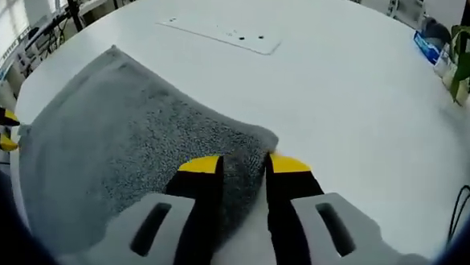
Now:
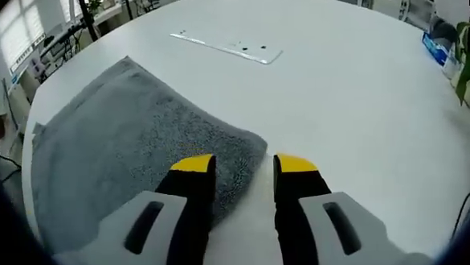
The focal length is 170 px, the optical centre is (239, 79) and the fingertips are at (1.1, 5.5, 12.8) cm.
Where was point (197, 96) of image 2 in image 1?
[194, 88]
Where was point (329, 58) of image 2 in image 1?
[327, 51]
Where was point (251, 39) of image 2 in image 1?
[246, 29]
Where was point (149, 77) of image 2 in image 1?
[139, 68]
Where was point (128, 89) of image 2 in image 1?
[117, 81]
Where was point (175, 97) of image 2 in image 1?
[169, 90]
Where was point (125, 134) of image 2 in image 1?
[117, 133]
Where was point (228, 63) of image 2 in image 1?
[223, 53]
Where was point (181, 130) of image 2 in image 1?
[181, 127]
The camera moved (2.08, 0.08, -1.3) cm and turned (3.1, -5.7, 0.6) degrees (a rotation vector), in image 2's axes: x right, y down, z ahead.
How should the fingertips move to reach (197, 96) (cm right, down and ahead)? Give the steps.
In image 1: (194, 88)
Lens distortion: small
Without the rotation = (194, 88) rotated by (-3.1, 5.7, -0.6) degrees = (212, 97)
Parallax in x = 212 − 197 = 15 px
Pixels from centre = 212 − 239 = -27 px
Depth = (focal length × move right − pixels from centre × move ahead) ÷ parallax = (170 × 2.08 − (-27) × (-1.3)) ÷ 15 = (353.6 − 35.1) ÷ 15 = 318.5 ÷ 15 = 21.2 cm
Right of the camera = (x − centre x) × depth ÷ focal length = (197 − 239) × 21.2 ÷ 170 = -5.2 cm
Down from the camera = (y − centre y) × depth ÷ focal length = (96 − 79) × 21.2 ÷ 170 = 2.1 cm
Offset = (right, down, depth) − fingertips = (-5.2, 2.1, 21.2) − (1.1, 5.5, 12.8) = (-6.3, -3.4, 8.4) cm
If I closed now, would that point be between the fingertips? no
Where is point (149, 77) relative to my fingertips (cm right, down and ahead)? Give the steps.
In image 1: (139, 68)
Lens distortion: too large to triangulate
Depth ≈ 26.5 cm
Right of the camera ≈ -15.5 cm
Down from the camera ≈ -0.3 cm
Offset = (right, down, depth) − fingertips = (-15.5, -0.3, 26.5) − (1.1, 5.5, 12.8) = (-16.6, -5.8, 13.7) cm
If I closed now, would that point be between the fingertips? no
